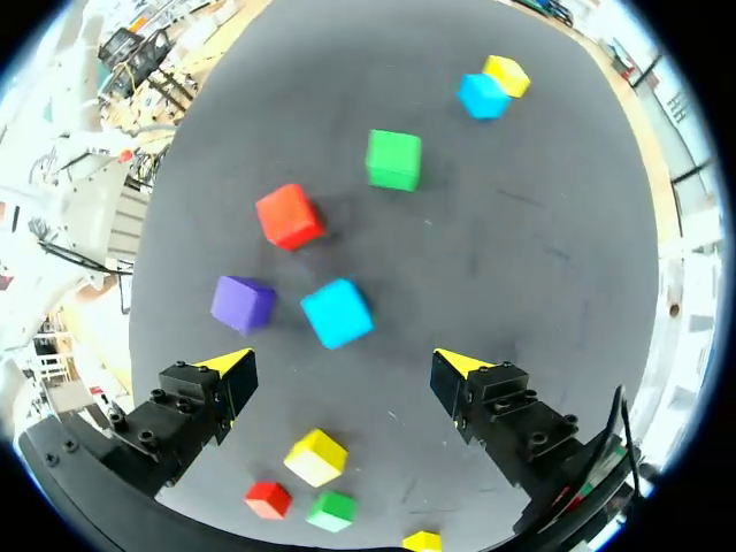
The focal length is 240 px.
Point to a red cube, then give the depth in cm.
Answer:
(289, 217), 14.2 cm

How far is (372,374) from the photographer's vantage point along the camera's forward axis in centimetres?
15.7

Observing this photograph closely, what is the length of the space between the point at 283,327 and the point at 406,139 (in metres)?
0.153

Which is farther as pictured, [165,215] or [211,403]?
[165,215]

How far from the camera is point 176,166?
0.655 feet

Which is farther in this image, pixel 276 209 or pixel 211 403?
pixel 276 209

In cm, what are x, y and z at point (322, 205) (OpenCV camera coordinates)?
(-2.2, -4.5, 17.1)

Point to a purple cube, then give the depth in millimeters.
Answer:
(243,304), 141 millimeters

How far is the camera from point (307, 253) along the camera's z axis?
0.557 feet

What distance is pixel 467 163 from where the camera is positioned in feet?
0.524

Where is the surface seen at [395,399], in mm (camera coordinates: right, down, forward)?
(30, 94, 153)

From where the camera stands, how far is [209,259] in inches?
7.15

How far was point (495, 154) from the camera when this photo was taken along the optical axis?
15.7cm

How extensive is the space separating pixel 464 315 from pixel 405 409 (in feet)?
0.261

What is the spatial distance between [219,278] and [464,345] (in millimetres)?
194

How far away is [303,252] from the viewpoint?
17.0cm

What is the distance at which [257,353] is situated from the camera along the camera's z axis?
0.169 meters

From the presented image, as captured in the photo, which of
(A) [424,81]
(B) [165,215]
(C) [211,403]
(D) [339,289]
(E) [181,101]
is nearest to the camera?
(C) [211,403]

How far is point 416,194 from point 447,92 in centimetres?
11.5
